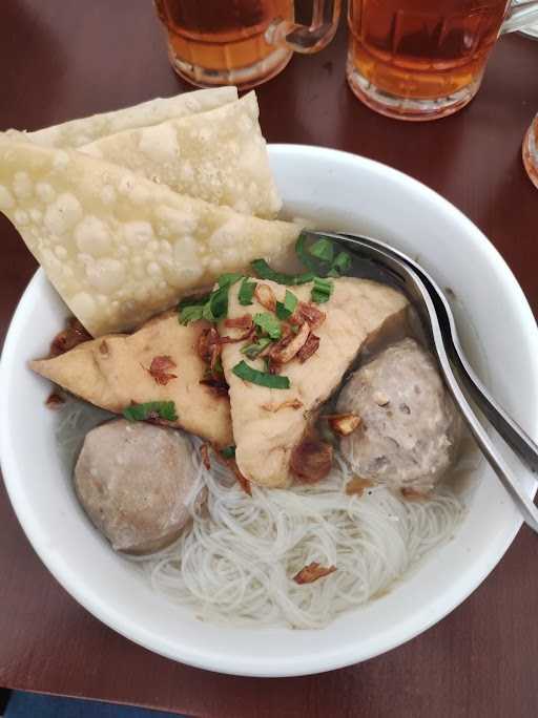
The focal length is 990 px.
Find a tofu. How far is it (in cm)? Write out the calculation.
Pixel: (305, 378)
Opposite edges: (238, 466), (368, 281)
Size in pixels = sqrt((368 - 238)**2 + (466 - 281)**2) = 226 px
Real size ~ 7.4 cm
Depth = focal length * real size / size in pixels = 990 * 7.4 / 226 = 32.4 cm
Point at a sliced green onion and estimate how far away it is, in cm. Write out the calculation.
Pixel: (280, 275)
Opposite edges: (250, 265), (311, 280)
Size in pixels = sqrt((311 - 250)**2 + (280 - 265)**2) = 63 px
Real size ~ 2.2 cm
Depth = focal length * real size / size in pixels = 990 * 2.2 / 63 = 34.6 cm
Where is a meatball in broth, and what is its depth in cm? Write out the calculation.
Pixel: (400, 420)
Opposite edges: (392, 345), (408, 488)
Size in pixels = sqrt((408 - 392)**2 + (488 - 345)**2) = 144 px
Real size ~ 4.7 cm
Depth = focal length * real size / size in pixels = 990 * 4.7 / 144 = 32.3 cm
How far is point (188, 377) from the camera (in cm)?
32.8
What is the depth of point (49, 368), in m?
0.316
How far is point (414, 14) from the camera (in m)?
0.369
